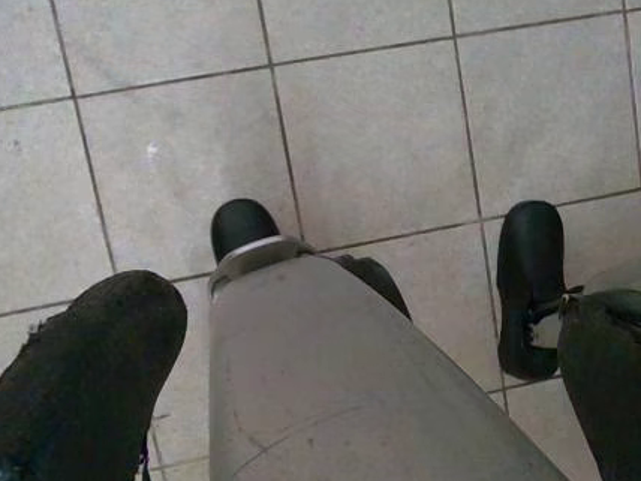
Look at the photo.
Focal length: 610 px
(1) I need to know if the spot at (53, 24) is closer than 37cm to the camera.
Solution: No
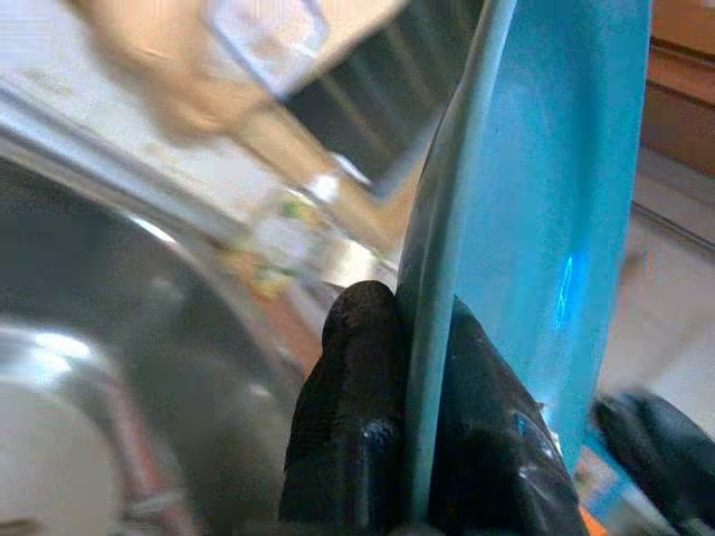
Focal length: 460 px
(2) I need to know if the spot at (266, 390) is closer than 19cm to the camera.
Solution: No
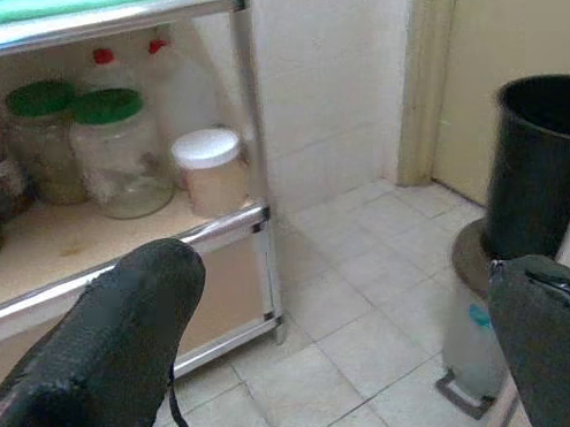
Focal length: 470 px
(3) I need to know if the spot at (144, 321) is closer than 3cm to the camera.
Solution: No
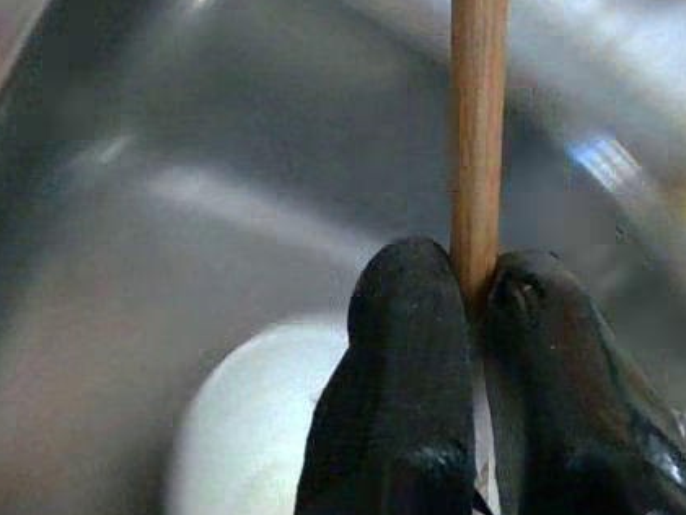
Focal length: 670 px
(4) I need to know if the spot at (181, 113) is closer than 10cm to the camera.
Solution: No
